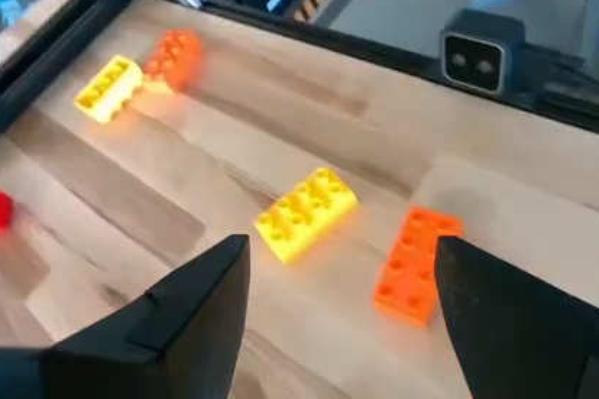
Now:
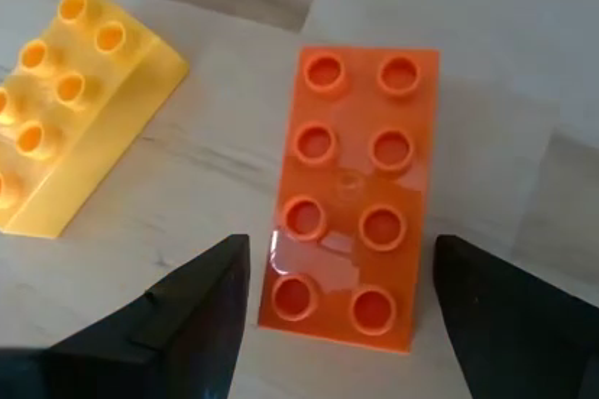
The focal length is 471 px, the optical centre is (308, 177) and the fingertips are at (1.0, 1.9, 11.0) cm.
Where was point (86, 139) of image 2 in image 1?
[317, 225]
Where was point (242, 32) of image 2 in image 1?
[385, 195]
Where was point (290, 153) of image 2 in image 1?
[398, 244]
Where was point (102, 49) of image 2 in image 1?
[331, 192]
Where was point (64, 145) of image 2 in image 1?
[309, 226]
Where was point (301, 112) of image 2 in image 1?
[405, 231]
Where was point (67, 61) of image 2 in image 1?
[315, 193]
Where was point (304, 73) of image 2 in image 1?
[410, 217]
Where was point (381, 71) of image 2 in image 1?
[437, 222]
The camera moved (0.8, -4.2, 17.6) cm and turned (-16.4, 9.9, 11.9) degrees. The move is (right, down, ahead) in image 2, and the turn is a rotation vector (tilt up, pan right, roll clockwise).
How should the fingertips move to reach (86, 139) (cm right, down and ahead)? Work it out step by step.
In image 1: (317, 225)
Lens distortion: small
Without the rotation = (317, 225) rotated by (16.4, -9.9, -11.9) degrees = (230, 95)
Shift in x = 230 - 86 = 144 px
Pixels from centre = 230 - 308 = -78 px
Depth = (focal length * move right - pixels from centre * move ahead) / shift = (471 * 0.8 - (-78) * 17.6) / 144 = (376.8 - (-1372.8)) / 144 = 1749.6 / 144 = 12.1 cm
Right of the camera = (x - centre x) * depth / focal length = (86 - 308) * 12.1 / 471 = -5.7 cm
Down from the camera = (y - centre y) * depth / focal length = (139 - 177) * 12.1 / 471 = -1.0 cm
Offset = (right, down, depth) - fingertips = (-5.7, -1.0, 12.1) - (1.0, 1.9, 11.0) = (-6.7, -2.9, 1.1) cm
Between the fingers? no
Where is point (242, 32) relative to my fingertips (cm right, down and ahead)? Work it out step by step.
In image 1: (385, 195)
Lens distortion: small
Without the rotation = (385, 195) rotated by (16.4, -9.9, -11.9) degrees = (292, 51)
Shift in x = 292 - 242 = 50 px
Pixels from centre = 292 - 308 = -16 px
Depth = (focal length * move right - pixels from centre * move ahead) / shift = (471 * 0.8 - (-16) * 17.6) / 50 = (376.8 - (-281.6)) / 50 = 658.4 / 50 = 13.2 cm
Right of the camera = (x - centre x) * depth / focal length = (242 - 308) * 13.2 / 471 = -1.8 cm
Down from the camera = (y - centre y) * depth / focal length = (32 - 177) * 13.2 / 471 = -4.1 cm
Offset = (right, down, depth) - fingertips = (-1.8, -4.1, 13.2) - (1.0, 1.9, 11.0) = (-2.8, -6.0, 2.2) cm
Between the fingers? no
